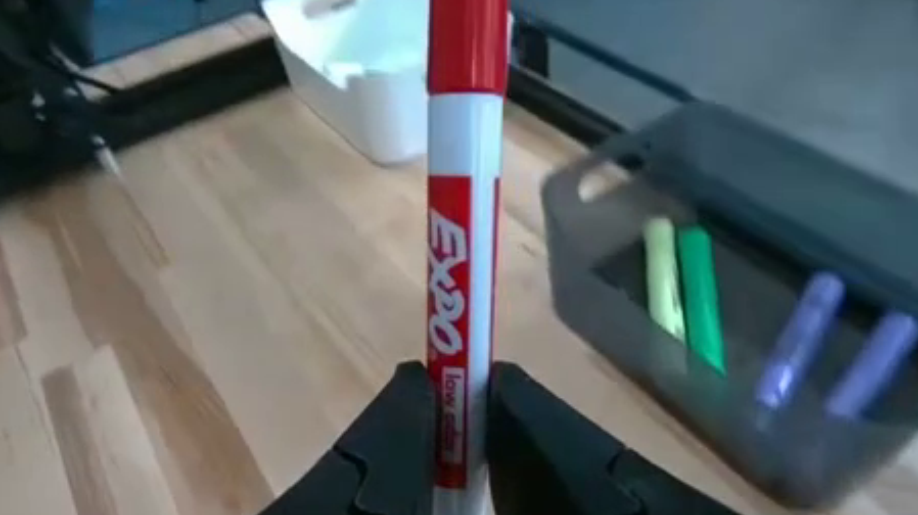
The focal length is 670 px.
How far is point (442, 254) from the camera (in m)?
0.099
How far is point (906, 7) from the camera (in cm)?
236.4
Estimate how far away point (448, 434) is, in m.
0.101
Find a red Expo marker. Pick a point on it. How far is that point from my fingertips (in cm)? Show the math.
Where the fingertips would meet: pixel (465, 390), depth: about 10.9 cm
Red Expo marker: pixel (465, 133), depth: about 9.7 cm
Ahead = object depth - fingertip depth = 9.7 - 10.9 = -1.2 cm
Right of the fingertips: about -0.1 cm
Down from the fingertips: about -3.9 cm
Total distance = sqrt(ahead^2 + right^2 + down^2) = sqrt((-1.2)^2 + (-0.1)^2 + (-3.9)^2) = 4.1 cm
